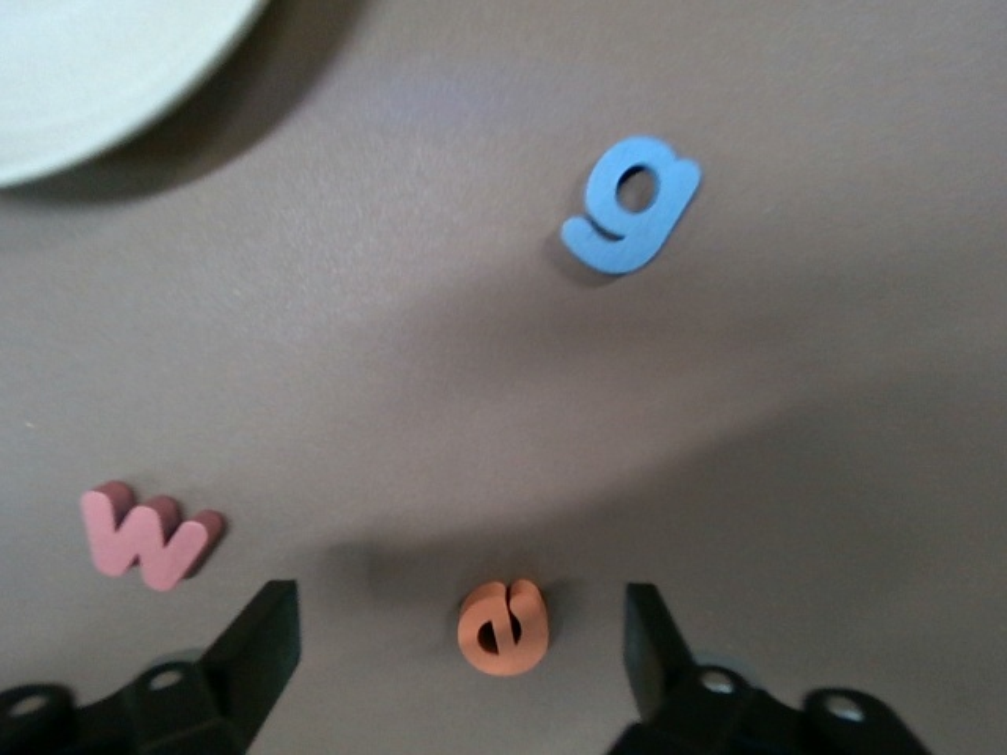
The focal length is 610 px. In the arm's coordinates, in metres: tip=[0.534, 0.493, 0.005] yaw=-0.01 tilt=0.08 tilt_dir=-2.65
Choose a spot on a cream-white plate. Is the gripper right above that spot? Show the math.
Cream-white plate: pixel (92, 69)
Spot straight below the gripper: (469, 592)
Gap right in the image ≈ -0.087 m
Gap up in the image ≈ 0.136 m
Image right, in the arm's axes = (cos(yaw), sin(yaw)) = (cos(-0.01), sin(-0.01)) = (1.000, -0.010)
Image up, in the arm's axes = (-sin(yaw), cos(yaw)) = (0.010, 1.000)
Move = gap right × image right + gap up × image up = -0.087 × (1.000, -0.010) + 0.136 × (0.010, 1.000) = (-0.086, 0.137) m
Goal = tip + move = (0.534, 0.493) + (-0.086, 0.137) = (0.448, 0.630) m
Length of the move = √((-0.086)² + 0.137²) = 0.162 m
Lined up (within 0.02 m)? 0.162 ≥ 0.02, so no
